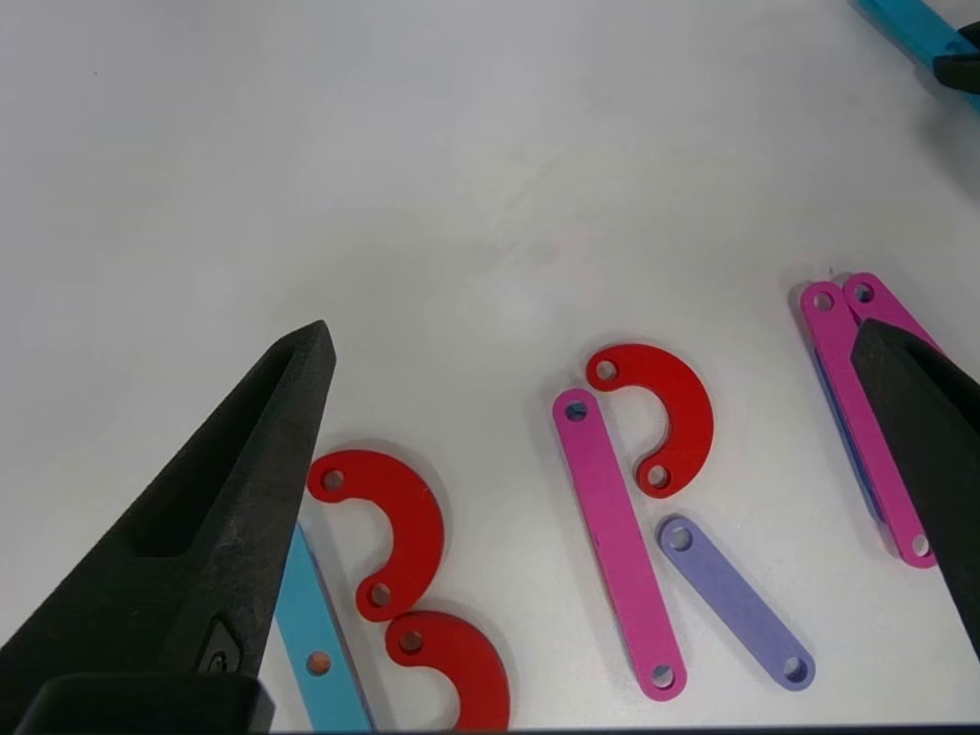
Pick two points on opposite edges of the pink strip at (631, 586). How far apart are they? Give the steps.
Real size ≈ 13.1 cm
Edge pixels: (568, 390), (668, 698)
Size in the image = √((668 - 568)² + (698 - 390)²) = 324 px
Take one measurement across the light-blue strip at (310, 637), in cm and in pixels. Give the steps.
Real size ≈ 2.1 cm
Edge pixels: (286, 646), (338, 628)
Size in the image = √((338 - 286)² + (646 - 628)²) = 55 px
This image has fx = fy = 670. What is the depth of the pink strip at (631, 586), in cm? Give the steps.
Distance from the camera = focal length · real size / size in the image = 670 · 13.1 / 324 = 27.1 cm
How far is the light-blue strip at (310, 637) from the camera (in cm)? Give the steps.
Distance from the camera = focal length · real size / size in the image = 670 · 2.1 / 55 = 25.6 cm
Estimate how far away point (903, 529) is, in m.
0.284
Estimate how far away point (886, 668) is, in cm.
28.4
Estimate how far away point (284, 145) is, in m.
0.309
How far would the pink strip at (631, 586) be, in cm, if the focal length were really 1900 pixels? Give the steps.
Distance from the camera = focal length · real size / size in the image = 1900 · 13.1 / 324 = 76.8 cm
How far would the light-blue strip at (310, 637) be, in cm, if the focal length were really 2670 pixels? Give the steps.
Distance from the camera = focal length · real size / size in the image = 2670 · 2.1 / 55 = 101.9 cm
